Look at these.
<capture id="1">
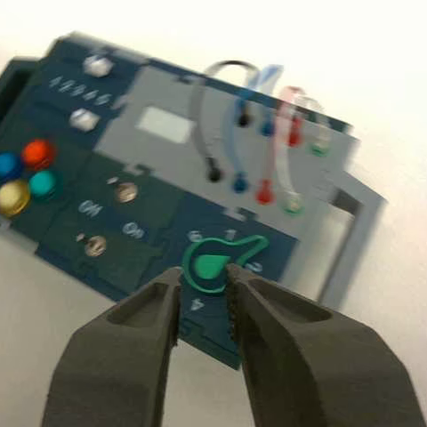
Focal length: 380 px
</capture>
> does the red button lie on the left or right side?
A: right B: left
B
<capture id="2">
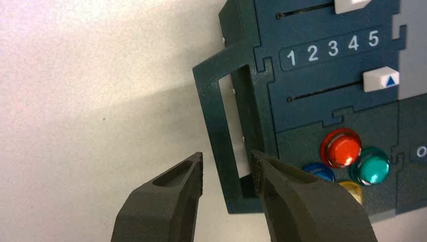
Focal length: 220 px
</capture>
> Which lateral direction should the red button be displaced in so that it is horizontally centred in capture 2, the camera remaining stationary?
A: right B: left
B
